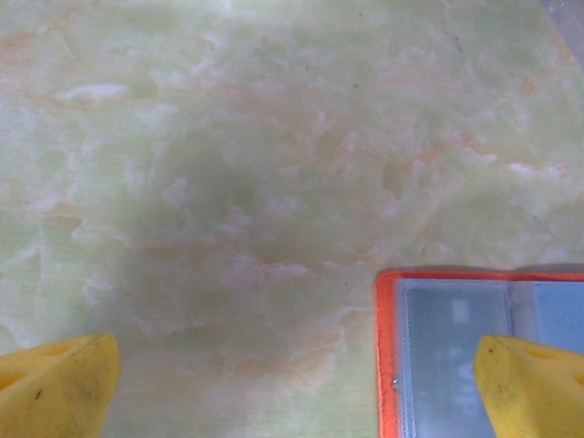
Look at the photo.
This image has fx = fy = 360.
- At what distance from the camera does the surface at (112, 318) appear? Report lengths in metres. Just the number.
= 0.150
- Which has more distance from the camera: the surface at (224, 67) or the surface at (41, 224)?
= surface at (224, 67)
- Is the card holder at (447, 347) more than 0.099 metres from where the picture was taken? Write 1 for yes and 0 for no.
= 1
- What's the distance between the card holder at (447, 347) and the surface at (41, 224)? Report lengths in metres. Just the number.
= 0.189
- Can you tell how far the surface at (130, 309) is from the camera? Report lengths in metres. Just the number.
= 0.152
